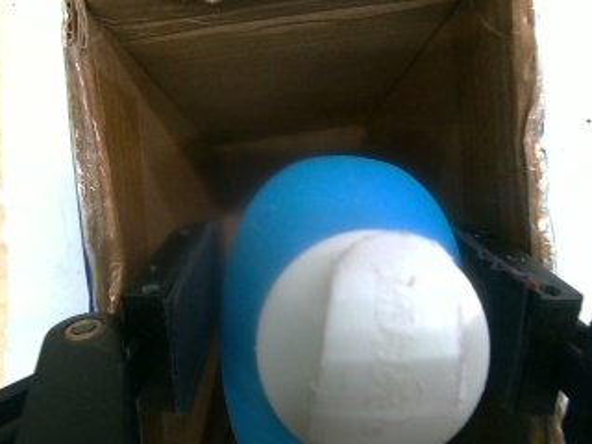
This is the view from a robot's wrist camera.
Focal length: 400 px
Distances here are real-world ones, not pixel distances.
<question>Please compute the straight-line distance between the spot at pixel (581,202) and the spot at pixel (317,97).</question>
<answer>19.3 centimeters</answer>
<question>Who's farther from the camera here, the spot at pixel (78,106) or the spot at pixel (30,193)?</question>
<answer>the spot at pixel (30,193)</answer>
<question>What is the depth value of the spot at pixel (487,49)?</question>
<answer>9.8 centimeters</answer>
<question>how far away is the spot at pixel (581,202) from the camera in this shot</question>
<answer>25.4 centimeters</answer>
